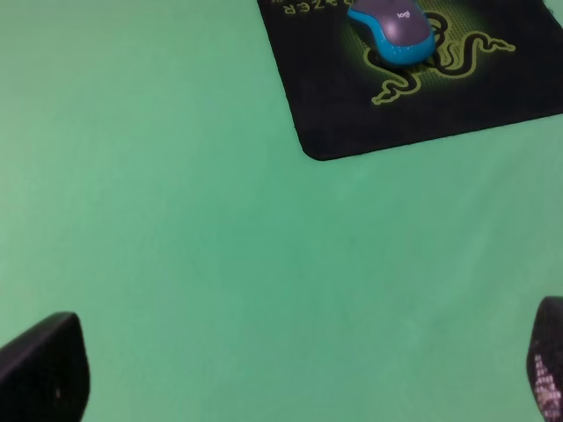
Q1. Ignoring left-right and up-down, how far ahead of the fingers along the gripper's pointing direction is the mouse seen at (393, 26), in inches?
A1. 15.9

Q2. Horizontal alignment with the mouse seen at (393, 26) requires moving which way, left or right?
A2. right

